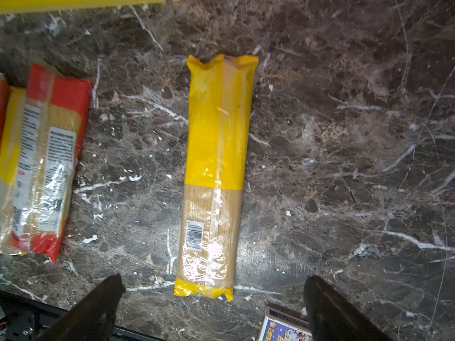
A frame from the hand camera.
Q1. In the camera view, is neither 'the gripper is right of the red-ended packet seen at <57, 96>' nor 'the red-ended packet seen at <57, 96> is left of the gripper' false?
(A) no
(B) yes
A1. B

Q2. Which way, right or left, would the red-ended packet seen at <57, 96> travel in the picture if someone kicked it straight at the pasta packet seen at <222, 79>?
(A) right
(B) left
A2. A

